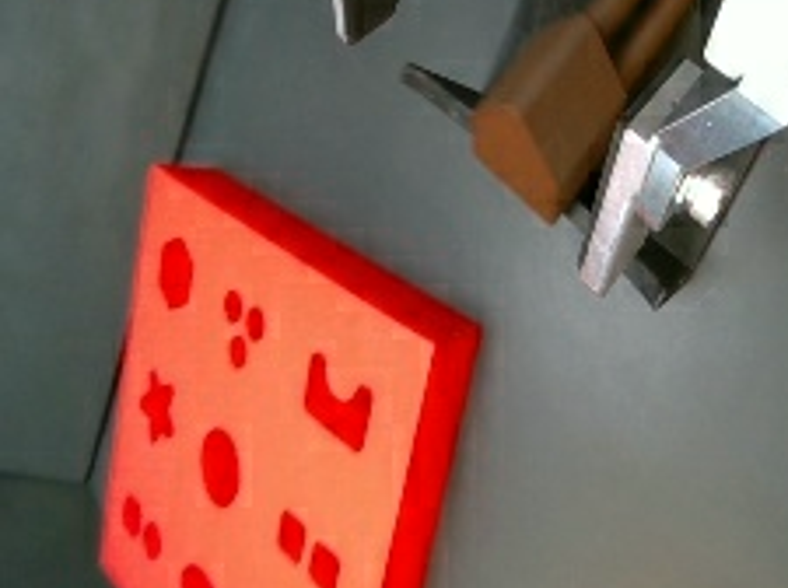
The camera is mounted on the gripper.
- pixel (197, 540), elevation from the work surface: 4.9 cm
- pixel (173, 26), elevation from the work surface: 2.5 cm
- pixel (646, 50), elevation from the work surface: 3.7 cm
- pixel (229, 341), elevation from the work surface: 4.9 cm
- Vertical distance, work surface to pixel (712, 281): 0.0 cm
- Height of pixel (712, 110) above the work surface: 15.6 cm
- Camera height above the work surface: 26.1 cm
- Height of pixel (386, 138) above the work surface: 0.0 cm
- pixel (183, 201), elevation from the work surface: 4.9 cm
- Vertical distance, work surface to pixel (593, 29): 6.9 cm
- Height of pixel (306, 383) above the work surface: 4.9 cm
